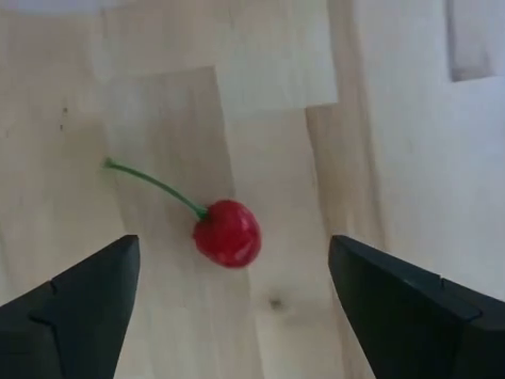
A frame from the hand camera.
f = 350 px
In a straight line, how far is the red cherry seen at [226, 232] from the fingertips (inches)?
=> The distance from the fingertips to the red cherry seen at [226, 232] is 0.5 in.
